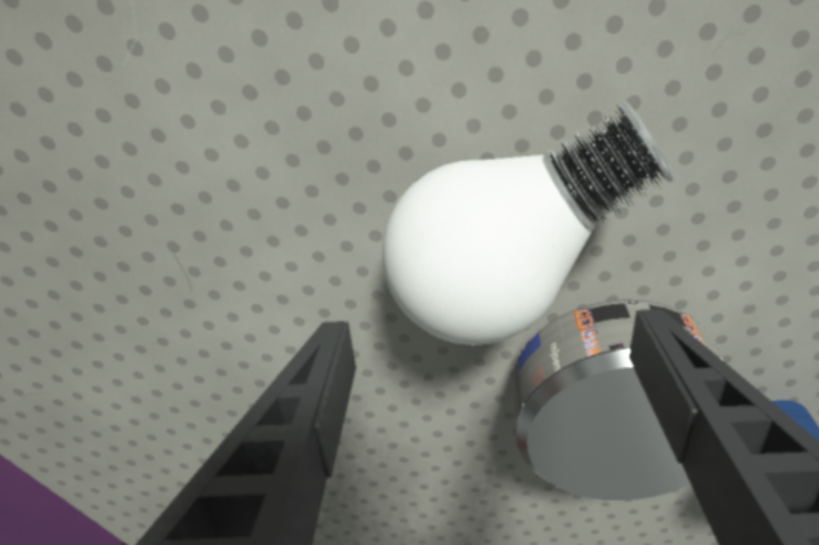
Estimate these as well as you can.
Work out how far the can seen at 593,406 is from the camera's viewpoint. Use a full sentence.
As far as I can tell, the can seen at 593,406 is 0.182 m from the camera.
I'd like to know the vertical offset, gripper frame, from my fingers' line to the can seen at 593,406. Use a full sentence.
Relative to where the jaws point in the wrist view, the can seen at 593,406 is 0.063 m down.
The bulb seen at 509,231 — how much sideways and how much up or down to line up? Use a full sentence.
Centering the claw on the bulb seen at 509,231 means moving it 0.006 m to the right and 0.014 m up.
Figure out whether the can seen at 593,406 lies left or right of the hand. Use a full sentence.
Relative to the gripper, the can seen at 593,406 is on the right.
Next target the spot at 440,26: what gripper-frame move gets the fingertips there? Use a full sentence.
The end effector reaches the spot at 440,26 with its fingertips after moving 0.011 m to the left, 0.057 m up and 0.072 m forward.
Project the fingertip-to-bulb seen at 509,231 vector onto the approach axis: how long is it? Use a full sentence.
The approach depth from the fingertips to the bulb seen at 509,231 is about 0.027 m.
